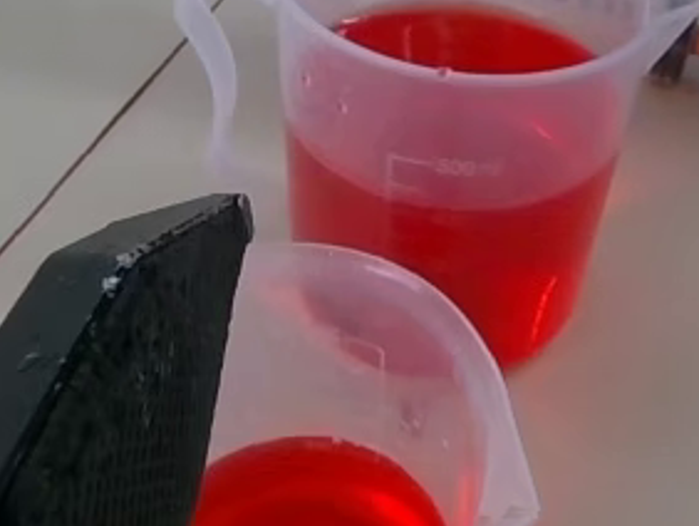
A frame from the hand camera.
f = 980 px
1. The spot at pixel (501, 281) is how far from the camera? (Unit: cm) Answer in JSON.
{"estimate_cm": 24.9}
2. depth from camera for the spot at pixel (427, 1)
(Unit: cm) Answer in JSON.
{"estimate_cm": 27.8}
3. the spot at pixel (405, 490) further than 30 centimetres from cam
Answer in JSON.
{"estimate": false}
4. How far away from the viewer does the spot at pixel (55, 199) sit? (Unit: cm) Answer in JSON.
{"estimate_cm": 31.4}
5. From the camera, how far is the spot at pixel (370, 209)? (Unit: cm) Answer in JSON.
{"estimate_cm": 23.7}
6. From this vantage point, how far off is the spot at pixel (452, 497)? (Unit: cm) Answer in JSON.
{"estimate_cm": 20.8}
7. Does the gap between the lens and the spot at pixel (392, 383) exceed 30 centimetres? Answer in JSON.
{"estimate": false}
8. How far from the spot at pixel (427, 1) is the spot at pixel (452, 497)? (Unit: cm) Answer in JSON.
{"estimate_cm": 14.3}
